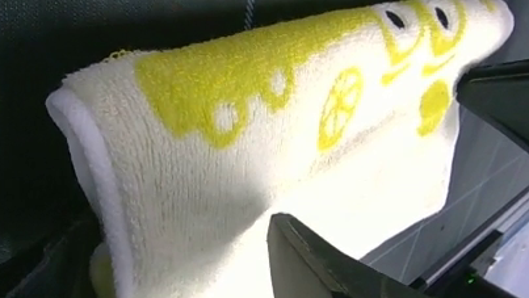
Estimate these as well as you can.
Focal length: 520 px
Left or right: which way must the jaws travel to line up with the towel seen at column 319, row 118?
Right.

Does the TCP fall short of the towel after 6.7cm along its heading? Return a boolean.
False

